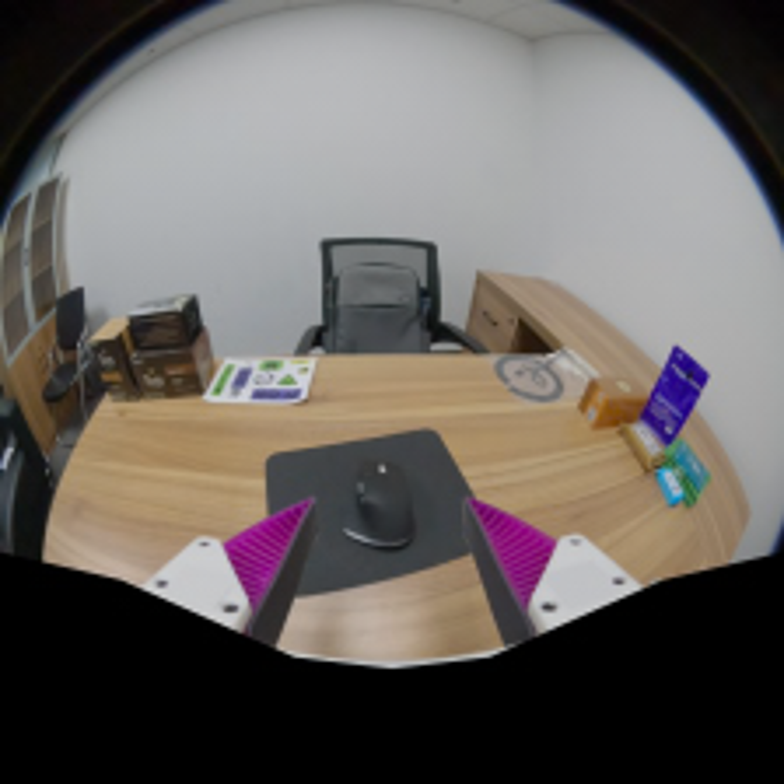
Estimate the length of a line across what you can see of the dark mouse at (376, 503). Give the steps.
Physical size: about 5.9 cm
Edges: (359, 499), (410, 511)
Apparent size = sqrt((410 - 359)^2 + (511 - 499)^2) = 52 px
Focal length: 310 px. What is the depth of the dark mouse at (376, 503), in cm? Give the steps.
Depth = focal length * physical size / apparent size = 310 * 5.9 / 52 = 35.2 cm
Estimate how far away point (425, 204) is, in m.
1.397
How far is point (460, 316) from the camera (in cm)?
181.8
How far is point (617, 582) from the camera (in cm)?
6.0
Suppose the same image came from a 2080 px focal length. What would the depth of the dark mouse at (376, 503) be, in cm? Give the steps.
Depth = focal length * physical size / apparent size = 2080 * 5.9 / 52 = 236.0 cm
